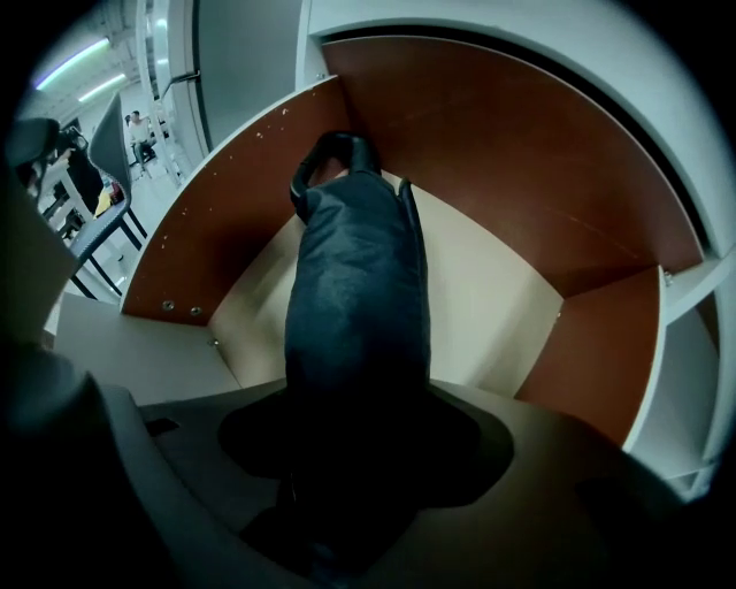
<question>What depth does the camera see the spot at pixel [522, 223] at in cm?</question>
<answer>11</answer>
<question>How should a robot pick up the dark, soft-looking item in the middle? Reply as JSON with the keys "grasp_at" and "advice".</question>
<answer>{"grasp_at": "the loop at its far end", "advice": "Grip the loop firmly and lift slowly, keeping clear of the surrounding panels."}</answer>
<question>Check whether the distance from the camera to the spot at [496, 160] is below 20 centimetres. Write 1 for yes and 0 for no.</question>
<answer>1</answer>
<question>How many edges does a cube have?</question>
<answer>A cube has twelve edges.</answer>
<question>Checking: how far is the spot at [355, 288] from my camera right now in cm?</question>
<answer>8</answer>
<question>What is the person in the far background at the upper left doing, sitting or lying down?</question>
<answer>The person is sitting.</answer>
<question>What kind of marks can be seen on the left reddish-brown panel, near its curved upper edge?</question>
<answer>It has small pale specks that look like chips or scuffs.</answer>
